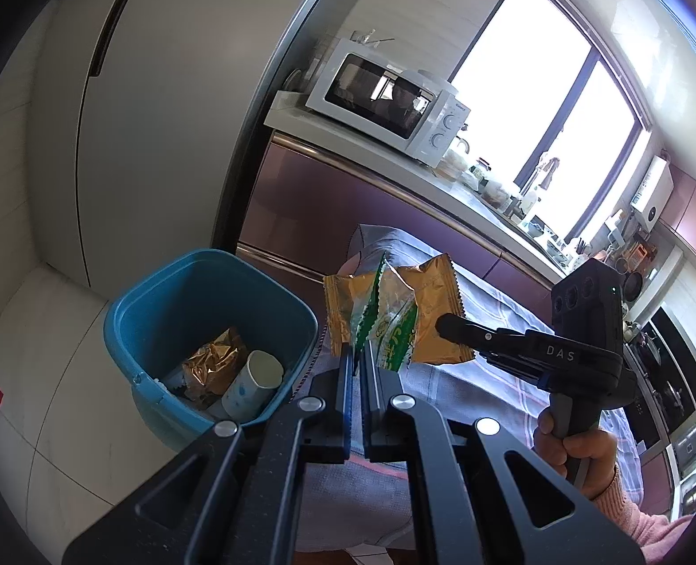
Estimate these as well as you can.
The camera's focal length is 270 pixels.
**Question:** The point at [318, 167] or the blue bin at [129, 313], which one's closer?
**Answer:** blue bin at [129, 313]

**Question:** The point at [292, 314] or the paper cup at [256, 383], which one's closer?
**Answer:** paper cup at [256, 383]

**Question:** The green wrapper at [386, 321] or the crumpled gold packet at [213, 366], which one's closer?
**Answer:** green wrapper

**Question:** The point at [548, 441] or the point at [182, 161], which one's closer?
**Answer:** point at [548, 441]

**Question:** The cloth-covered table at [497, 304] or the point at [537, 131], which one's closer?
**Answer:** cloth-covered table at [497, 304]

**Question:** The point at [391, 239] or the point at [547, 237], which one's closer?
**Answer:** point at [391, 239]

**Question:** Checking: how far is the crumpled gold packet at [213, 366] from the blue bin at [129, 313]? [centimeters] Round it.
**Answer:** 13

